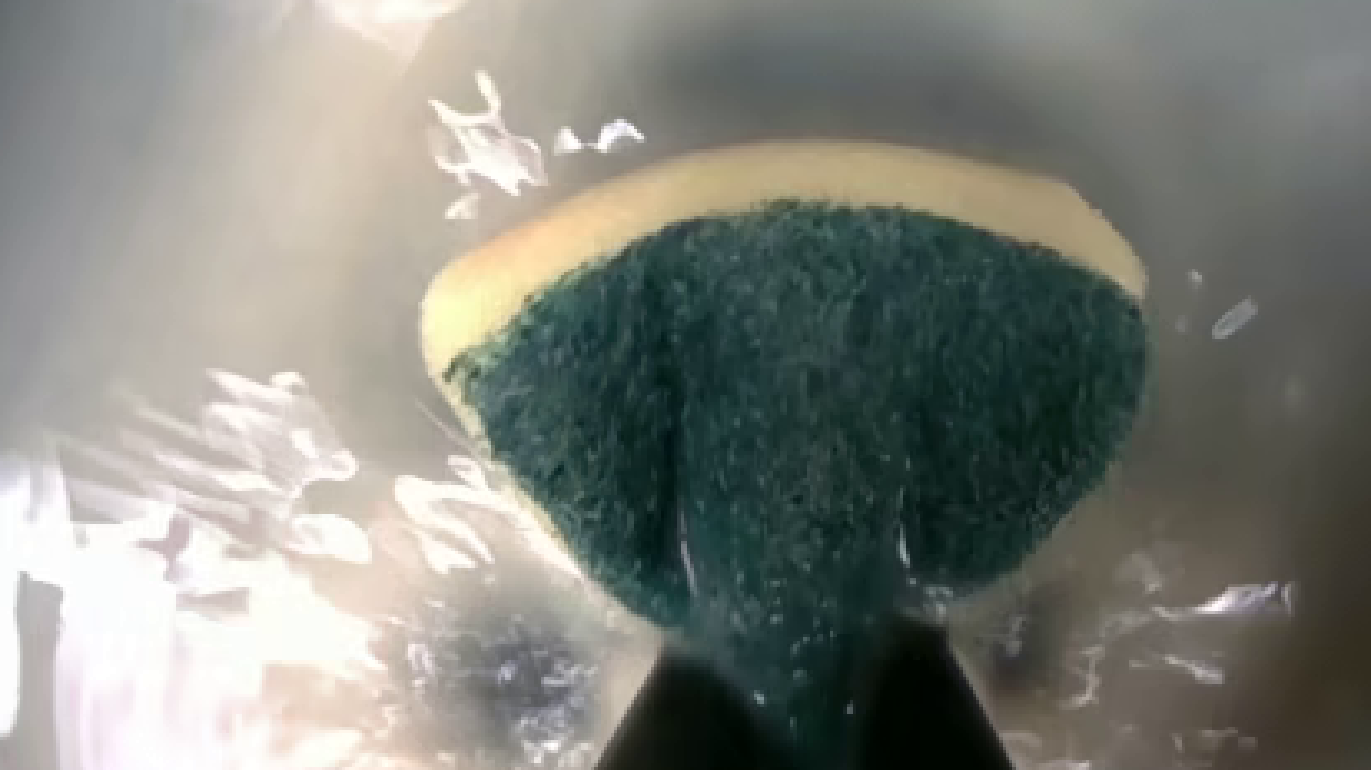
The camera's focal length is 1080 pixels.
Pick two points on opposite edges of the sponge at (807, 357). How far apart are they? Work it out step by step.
Actual size ≈ 4.9 cm
Edge pixels: (623, 176), (1018, 566)
Size in the image = √((1018 − 623)² + (566 − 176)²) = 555 px
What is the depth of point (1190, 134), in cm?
10.4
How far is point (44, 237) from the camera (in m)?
0.097
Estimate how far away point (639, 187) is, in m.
0.100
